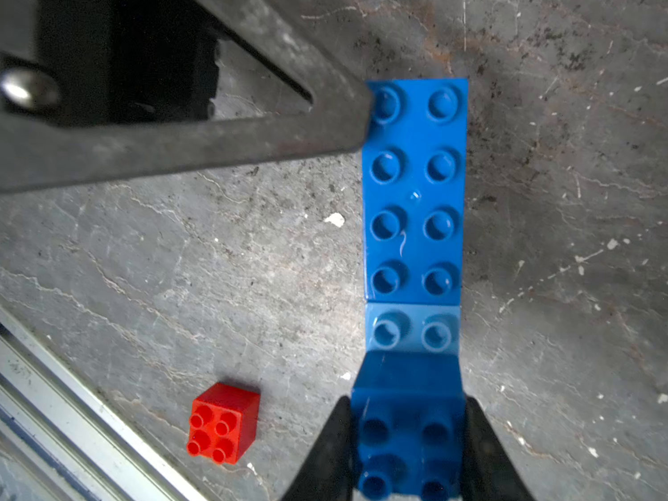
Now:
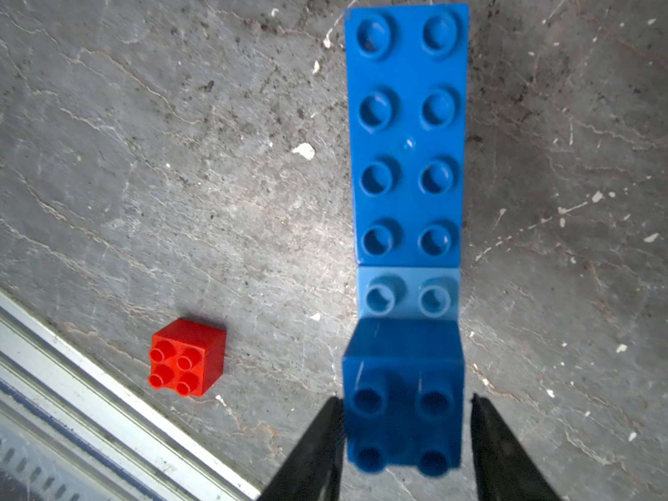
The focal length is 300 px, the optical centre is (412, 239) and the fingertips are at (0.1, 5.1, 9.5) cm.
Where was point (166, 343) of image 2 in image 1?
[205, 408]
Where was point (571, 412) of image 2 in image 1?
[620, 473]
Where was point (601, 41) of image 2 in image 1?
[594, 108]
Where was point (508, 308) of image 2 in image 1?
[537, 359]
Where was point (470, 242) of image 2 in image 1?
[493, 294]
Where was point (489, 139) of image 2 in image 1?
[502, 198]
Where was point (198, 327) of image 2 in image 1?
[235, 391]
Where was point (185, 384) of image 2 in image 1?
[221, 451]
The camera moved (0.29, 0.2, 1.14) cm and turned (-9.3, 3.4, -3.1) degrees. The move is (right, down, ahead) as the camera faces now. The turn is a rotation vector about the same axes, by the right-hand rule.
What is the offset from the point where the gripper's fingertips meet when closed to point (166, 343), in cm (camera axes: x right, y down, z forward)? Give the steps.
Same point in image 1: (205, 408)
Lens distortion: small
Without the rotation = (205, 408) rotated by (9.3, -3.4, 3.1) degrees = (186, 343)
Shift in x = 186 - 166 = 20 px
Pixels from centre = 186 - 412 = -226 px
Depth = (focal length * move right - pixels from centre * move ahead) / shift = (300 * 0.29 - (-226) * 1.14) / 20 = (87 - (-257.64)) / 20 = 344.64 / 20 = 17.2 cm
Right of the camera ~ -14.2 cm
Down from the camera ~ 5.6 cm
From the fingertips = (right, down, depth) - fingertips = (-14.2, 5.6, 17.2) - (0.1, 5.1, 9.5) = (-14.3, 0.5, 7.7) cm
Between the fingers? no
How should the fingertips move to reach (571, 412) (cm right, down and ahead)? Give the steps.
Same point in image 1: (620, 473)
Lens distortion: small
Without the rotation = (620, 473) rotated by (9.3, -3.4, 3.1) degrees = (566, 405)
Shift in y = 405 - 412 = -7 px, too small to triangulate
Depth ~ 18.8 cm
Right of the camera ~ 10.1 cm
Down from the camera ~ 10.1 cm
From the fingertips = (right, down, depth) - fingertips = (10.1, 10.1, 18.8) - (0.1, 5.1, 9.5) = (10.0, 5.0, 9.3) cm
Between the fingers? no
